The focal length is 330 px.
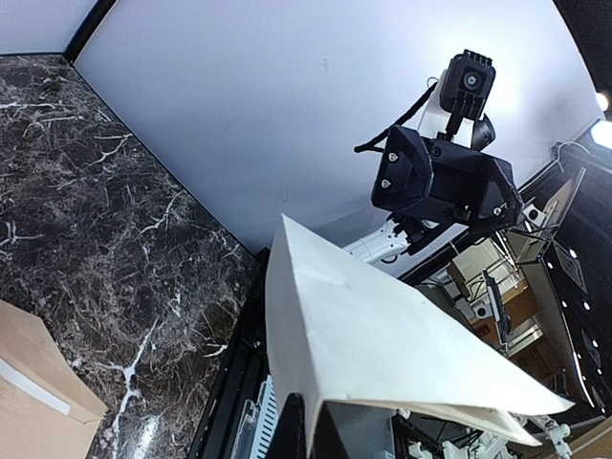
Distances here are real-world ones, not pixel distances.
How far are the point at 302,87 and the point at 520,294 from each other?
6065mm

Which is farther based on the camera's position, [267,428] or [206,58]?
[206,58]

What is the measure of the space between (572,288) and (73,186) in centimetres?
611.6

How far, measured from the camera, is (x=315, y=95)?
0.640m

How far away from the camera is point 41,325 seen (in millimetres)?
239

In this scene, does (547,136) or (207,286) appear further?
(547,136)

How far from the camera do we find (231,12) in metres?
0.579

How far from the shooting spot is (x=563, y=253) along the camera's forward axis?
157.24 inches

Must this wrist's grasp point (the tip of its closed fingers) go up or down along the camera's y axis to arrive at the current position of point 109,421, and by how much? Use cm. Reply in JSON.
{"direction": "down", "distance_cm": 15.0}

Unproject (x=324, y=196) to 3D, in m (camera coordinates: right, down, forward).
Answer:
(0.060, -0.076, 0.729)

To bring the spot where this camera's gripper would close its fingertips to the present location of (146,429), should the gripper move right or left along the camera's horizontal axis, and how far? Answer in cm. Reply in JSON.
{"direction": "left", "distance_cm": 17.4}

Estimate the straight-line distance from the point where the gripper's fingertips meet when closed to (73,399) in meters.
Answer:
0.305

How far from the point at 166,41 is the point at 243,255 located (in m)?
0.516

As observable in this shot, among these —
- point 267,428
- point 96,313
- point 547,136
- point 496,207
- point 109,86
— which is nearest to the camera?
point 496,207

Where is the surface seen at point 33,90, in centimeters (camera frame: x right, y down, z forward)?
(-49.5, -26.3, 43.6)

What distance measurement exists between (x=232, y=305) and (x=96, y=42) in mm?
718

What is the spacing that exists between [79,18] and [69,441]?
33.03 inches

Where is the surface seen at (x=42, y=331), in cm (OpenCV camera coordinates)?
(-24.5, 9.6, 23.9)

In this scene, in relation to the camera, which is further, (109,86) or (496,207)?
(109,86)

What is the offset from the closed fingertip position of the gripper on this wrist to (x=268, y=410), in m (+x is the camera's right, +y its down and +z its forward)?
(-0.049, 0.228, 0.369)

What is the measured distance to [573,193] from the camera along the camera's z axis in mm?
499

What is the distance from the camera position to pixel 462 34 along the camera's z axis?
0.543 metres

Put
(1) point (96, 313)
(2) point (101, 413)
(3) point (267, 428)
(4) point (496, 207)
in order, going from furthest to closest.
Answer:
(3) point (267, 428), (1) point (96, 313), (2) point (101, 413), (4) point (496, 207)

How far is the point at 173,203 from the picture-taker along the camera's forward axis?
2.016ft

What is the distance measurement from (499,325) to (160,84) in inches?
35.97

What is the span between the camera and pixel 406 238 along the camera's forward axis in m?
0.606

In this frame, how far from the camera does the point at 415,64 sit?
58.7 centimetres
